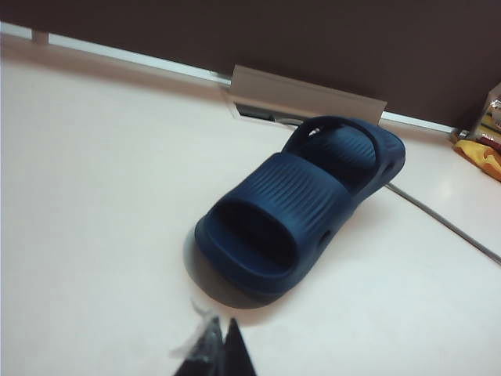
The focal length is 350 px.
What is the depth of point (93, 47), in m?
0.621
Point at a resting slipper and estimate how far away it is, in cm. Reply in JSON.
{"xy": [263, 235], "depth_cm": 32.5}
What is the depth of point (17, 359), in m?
0.211
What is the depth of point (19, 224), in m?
0.289
